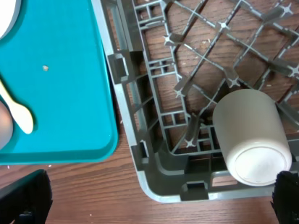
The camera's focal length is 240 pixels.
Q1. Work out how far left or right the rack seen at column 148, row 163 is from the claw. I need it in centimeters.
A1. That's 1.5 centimeters left.

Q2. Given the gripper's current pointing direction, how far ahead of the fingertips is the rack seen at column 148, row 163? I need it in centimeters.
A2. 13.5 centimeters ahead.

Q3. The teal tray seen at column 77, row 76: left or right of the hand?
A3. Going by the photo, left.

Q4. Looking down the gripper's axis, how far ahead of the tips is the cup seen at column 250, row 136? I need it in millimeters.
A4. 101 millimeters or so.

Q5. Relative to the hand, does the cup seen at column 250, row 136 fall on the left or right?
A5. For the cup seen at column 250, row 136, it's right.

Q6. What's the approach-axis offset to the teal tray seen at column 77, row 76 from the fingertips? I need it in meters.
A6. 0.257 meters ahead.

